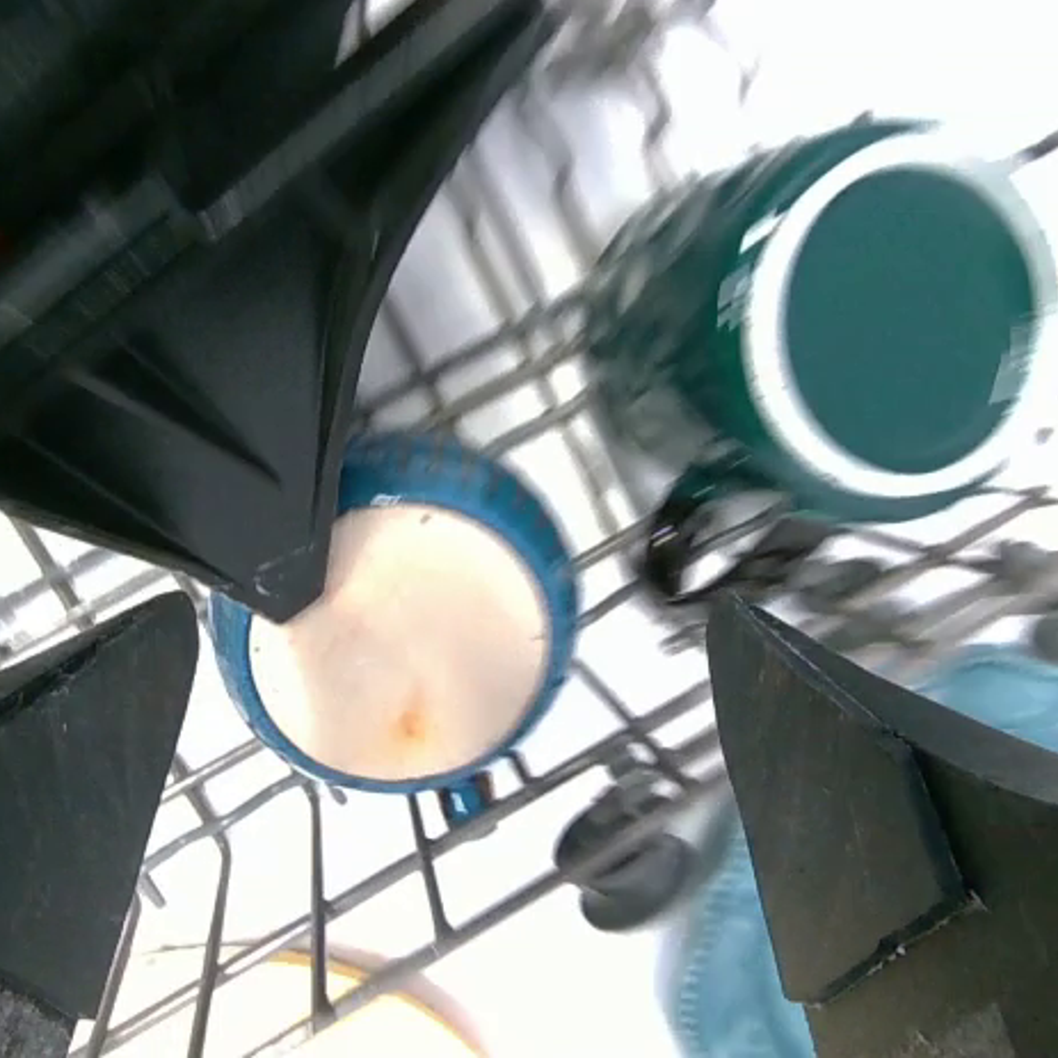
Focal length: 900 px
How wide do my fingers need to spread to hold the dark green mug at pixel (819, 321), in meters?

0.108m

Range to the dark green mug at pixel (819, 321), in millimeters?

174mm

